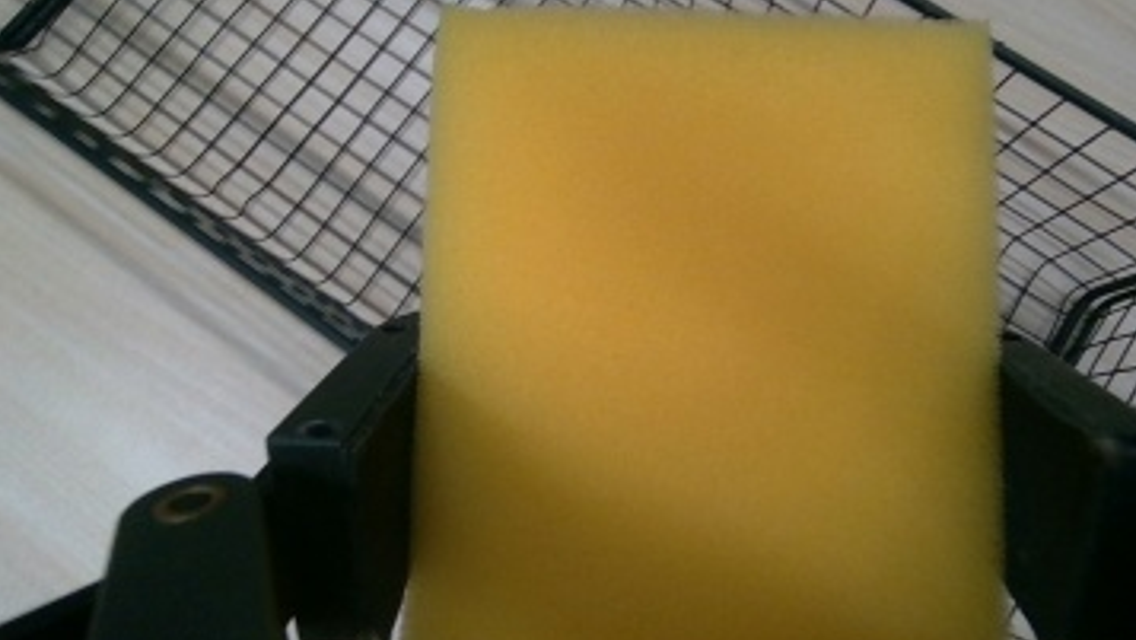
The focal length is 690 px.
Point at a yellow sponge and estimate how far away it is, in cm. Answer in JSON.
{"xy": [708, 348], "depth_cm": 7.7}
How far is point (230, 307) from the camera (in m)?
0.233
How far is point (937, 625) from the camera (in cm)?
7.6
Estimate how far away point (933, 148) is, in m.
0.079
